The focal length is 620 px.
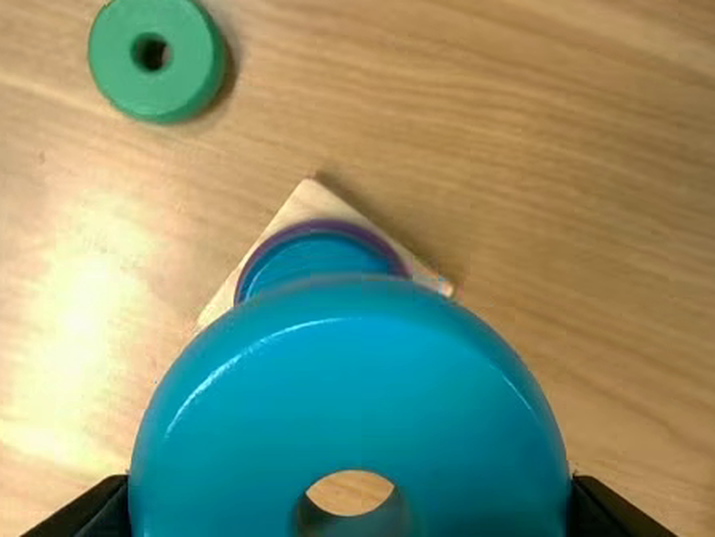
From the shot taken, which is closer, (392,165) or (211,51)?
(211,51)

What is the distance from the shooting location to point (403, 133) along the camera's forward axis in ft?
0.954

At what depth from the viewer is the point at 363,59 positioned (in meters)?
0.287

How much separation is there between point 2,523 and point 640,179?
1.167 feet

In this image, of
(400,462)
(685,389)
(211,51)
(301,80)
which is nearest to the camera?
(400,462)

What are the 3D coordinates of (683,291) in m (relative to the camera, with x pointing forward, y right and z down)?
(0.303, 0.159, 0.011)

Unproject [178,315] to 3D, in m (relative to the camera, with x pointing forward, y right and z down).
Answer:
(0.296, -0.086, 0.023)

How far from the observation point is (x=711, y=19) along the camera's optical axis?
29.0 cm

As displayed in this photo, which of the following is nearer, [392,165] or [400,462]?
[400,462]

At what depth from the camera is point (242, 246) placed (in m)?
0.293

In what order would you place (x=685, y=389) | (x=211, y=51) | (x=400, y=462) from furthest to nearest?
(x=685, y=389) → (x=211, y=51) → (x=400, y=462)

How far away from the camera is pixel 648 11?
0.289m

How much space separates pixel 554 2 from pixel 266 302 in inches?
10.35

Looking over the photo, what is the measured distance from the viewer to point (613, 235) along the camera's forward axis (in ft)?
0.981

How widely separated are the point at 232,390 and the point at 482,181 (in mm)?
238

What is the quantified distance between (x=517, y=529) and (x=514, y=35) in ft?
0.841

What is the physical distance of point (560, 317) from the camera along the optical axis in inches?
11.90

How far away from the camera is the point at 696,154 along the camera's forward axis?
0.973ft

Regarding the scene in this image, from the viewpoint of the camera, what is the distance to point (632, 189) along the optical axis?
29.7 cm

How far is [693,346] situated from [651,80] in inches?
5.14

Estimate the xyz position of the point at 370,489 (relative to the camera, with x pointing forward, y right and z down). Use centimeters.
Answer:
(30.7, 0.6, 11.1)

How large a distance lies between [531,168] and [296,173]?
0.111 metres

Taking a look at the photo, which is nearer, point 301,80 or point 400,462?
point 400,462
